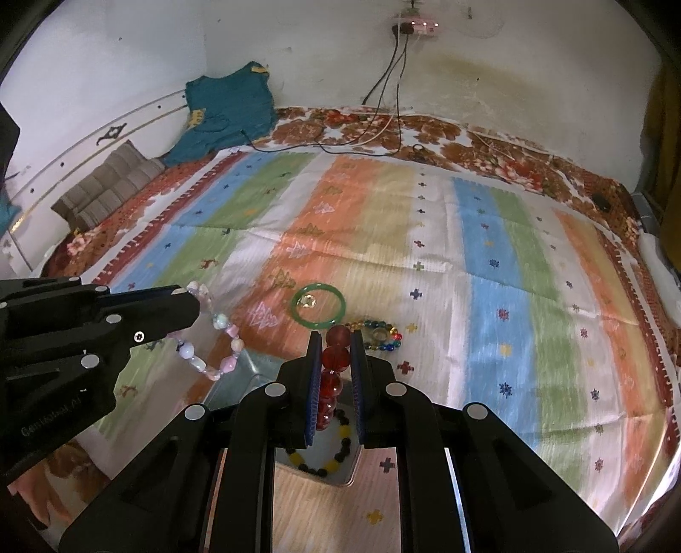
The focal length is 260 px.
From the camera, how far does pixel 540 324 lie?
31.6 centimetres

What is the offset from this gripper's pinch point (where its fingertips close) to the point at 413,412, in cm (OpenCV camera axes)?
(2.1, 0.3, -6.2)

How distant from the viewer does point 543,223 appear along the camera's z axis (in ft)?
1.664

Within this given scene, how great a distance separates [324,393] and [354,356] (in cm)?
3.3

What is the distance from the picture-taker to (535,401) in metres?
0.239

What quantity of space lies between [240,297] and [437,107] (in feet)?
3.163

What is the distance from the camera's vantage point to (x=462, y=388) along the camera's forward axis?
26.1 centimetres

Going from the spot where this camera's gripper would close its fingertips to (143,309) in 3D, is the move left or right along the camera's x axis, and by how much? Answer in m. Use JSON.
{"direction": "left", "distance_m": 0.084}

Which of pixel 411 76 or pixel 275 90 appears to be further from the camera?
pixel 275 90

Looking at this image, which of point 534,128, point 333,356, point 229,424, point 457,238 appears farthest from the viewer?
point 534,128

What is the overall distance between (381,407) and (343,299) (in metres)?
0.284

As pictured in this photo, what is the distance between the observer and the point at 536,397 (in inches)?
9.51

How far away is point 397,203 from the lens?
518mm

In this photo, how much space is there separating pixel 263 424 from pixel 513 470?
7.0 cm

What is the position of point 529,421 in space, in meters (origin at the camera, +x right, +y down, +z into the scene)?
(0.231, 0.176, 0.221)

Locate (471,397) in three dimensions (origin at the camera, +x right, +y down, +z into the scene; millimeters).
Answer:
(153, 138, 254)

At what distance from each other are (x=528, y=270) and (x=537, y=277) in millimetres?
22

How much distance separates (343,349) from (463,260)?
1.177ft

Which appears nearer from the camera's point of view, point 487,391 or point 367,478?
point 367,478

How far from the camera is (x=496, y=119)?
0.737 meters

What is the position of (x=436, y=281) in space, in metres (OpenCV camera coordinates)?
(0.143, 0.006, 0.369)

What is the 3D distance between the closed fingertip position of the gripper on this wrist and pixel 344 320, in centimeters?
20.7

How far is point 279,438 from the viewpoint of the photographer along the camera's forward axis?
0.064 m

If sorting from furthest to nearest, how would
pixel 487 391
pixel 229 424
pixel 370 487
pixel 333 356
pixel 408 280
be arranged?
1. pixel 408 280
2. pixel 487 391
3. pixel 370 487
4. pixel 333 356
5. pixel 229 424

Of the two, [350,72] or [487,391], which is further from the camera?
[350,72]

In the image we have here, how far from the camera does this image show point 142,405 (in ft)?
0.734

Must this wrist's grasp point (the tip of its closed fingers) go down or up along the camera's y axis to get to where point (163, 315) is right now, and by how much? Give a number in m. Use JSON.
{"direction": "up", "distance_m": 0.020}
